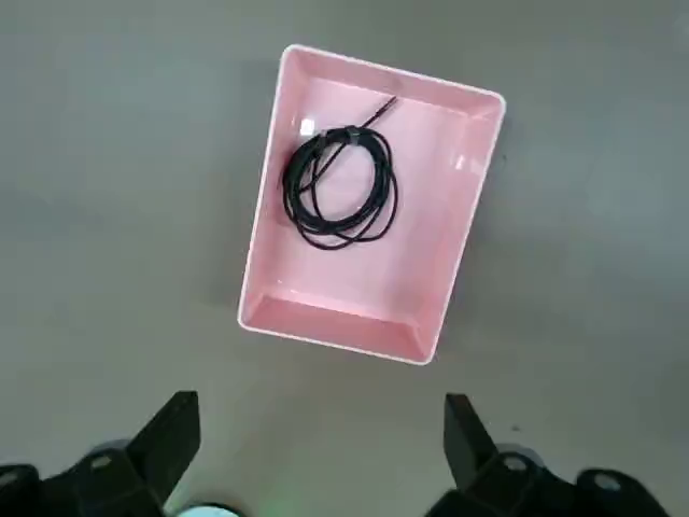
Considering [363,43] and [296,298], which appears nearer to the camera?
[363,43]

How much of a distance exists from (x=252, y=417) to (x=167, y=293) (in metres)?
0.23

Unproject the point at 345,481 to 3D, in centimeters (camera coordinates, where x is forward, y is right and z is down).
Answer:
(67.1, -0.2, 35.1)

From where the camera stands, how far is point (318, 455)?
65.9cm

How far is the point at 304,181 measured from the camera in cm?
55.8

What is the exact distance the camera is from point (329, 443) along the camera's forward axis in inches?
25.75

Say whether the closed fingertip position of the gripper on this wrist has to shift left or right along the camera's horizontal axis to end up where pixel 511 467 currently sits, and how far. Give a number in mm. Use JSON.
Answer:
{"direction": "right", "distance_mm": 46}

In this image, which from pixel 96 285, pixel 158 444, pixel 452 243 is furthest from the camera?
pixel 96 285

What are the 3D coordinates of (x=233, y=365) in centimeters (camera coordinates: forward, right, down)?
(62.2, -16.9, 15.1)

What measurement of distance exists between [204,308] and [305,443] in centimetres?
26.4

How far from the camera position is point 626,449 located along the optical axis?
0.66m

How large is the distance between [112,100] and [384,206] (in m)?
0.38

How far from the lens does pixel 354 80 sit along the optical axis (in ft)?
1.65

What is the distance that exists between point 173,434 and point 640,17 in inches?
26.27

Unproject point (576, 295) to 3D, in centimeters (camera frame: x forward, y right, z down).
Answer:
(59.7, 33.1, 4.5)

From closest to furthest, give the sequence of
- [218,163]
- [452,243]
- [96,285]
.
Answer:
1. [452,243]
2. [218,163]
3. [96,285]

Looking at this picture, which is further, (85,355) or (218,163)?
(85,355)

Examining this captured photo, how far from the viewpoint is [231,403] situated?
2.090 feet

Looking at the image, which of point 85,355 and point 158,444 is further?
point 85,355

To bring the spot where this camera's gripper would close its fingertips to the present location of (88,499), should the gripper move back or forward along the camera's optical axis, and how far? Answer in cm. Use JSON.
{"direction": "back", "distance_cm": 7.6}

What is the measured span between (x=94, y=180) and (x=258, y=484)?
0.52m

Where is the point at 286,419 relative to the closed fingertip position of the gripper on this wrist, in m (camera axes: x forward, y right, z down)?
(0.488, -0.084, 0.189)

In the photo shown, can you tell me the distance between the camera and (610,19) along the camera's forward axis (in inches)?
20.12

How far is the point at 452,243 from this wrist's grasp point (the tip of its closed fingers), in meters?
0.39

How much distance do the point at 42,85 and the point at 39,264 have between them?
0.24m

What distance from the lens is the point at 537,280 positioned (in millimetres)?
591

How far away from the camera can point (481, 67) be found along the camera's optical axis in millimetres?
524
